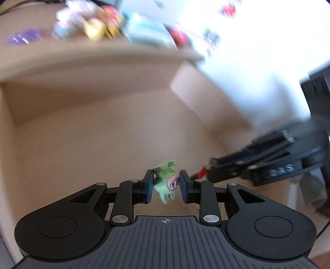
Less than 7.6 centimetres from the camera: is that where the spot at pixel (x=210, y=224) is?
Yes
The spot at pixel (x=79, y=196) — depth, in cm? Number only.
7.5
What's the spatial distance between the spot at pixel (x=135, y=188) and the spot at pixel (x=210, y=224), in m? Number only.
0.059
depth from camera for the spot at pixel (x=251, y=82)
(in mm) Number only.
329
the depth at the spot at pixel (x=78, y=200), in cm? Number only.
7.3
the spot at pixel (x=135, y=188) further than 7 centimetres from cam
Yes
